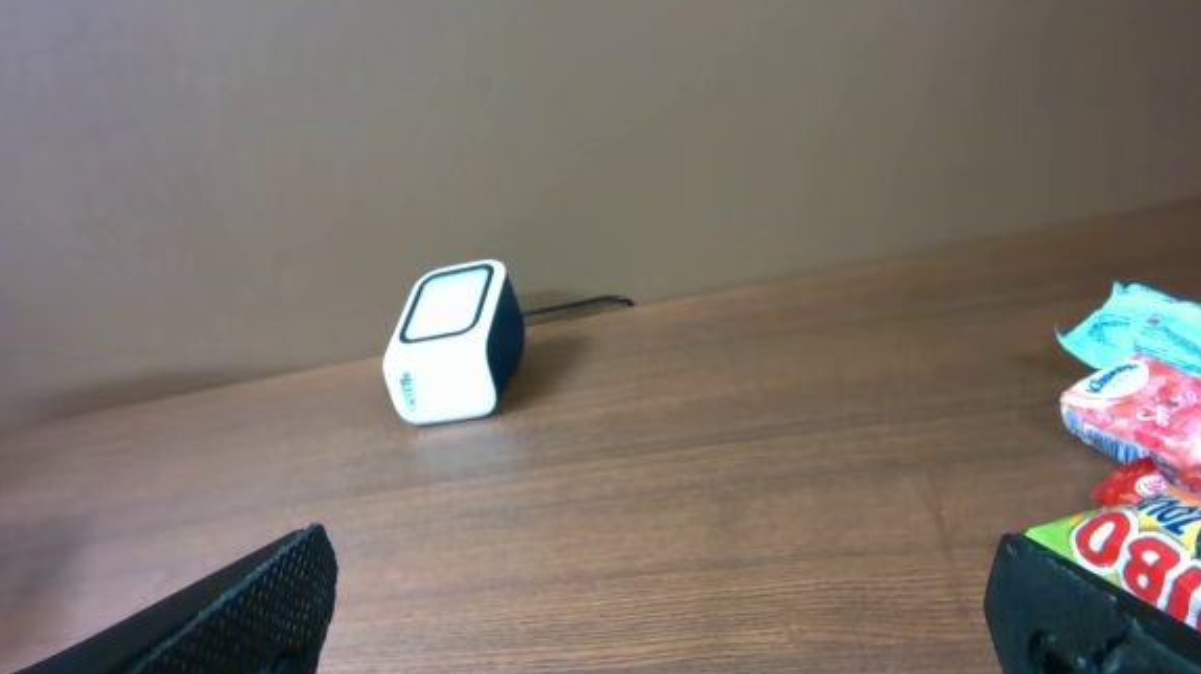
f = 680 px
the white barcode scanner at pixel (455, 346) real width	11.1 cm
